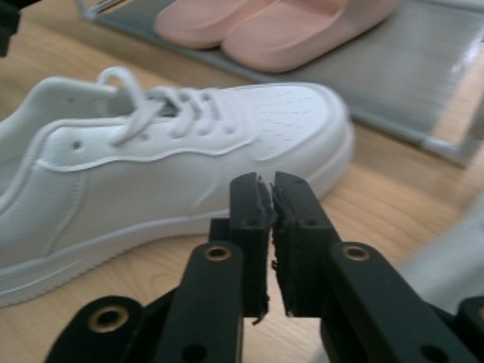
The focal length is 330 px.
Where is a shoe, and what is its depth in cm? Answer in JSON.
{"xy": [97, 176], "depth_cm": 15.4}
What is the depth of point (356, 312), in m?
0.058
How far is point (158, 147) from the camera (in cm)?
16.5
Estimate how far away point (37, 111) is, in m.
0.177
